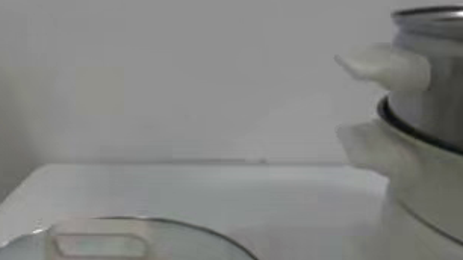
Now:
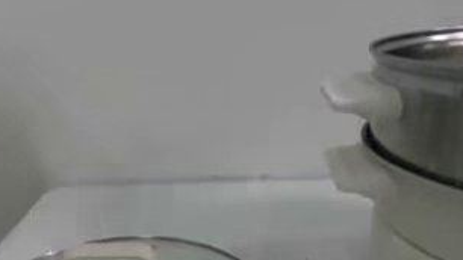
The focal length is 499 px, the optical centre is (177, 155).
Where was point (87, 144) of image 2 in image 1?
[79, 119]
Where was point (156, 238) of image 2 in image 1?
[152, 219]
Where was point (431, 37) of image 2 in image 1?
[458, 12]
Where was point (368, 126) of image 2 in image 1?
[386, 102]
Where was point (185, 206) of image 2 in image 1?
[181, 186]
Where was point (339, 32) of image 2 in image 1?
[348, 10]
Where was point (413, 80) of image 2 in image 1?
[442, 46]
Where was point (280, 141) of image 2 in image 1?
[282, 123]
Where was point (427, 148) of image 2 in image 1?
[456, 121]
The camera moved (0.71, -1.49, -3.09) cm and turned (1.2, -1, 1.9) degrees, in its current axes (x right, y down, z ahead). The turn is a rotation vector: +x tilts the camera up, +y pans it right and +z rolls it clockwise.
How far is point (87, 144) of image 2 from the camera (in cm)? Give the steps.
Match in image 1: (79, 119)
Lens distortion: small
Corrected for the turn = (79, 119) rotated by (-1.2, 1, -1.9) degrees = (87, 133)
Disparity in y = 133 - 144 = -11 px
Pixels from centre = 133 - 155 = -22 px
Depth = (focal length · move down - pixels from centre · move ahead) / disparity = (499 · (-1.49) - (-22) · (-3.09)) / (-11) = (-743.51 - 67.98) / (-11) = -811.49 / (-11) = 73.8 cm
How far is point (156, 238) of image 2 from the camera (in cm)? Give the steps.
Match in image 1: (152, 219)
Lens distortion: small
Corrected for the turn = (152, 219) rotated by (-1.2, 1, -1.9) degrees = (163, 230)
Disparity in y = 230 - 238 = -8 px, too small to triangulate
Depth ≈ 56.6 cm
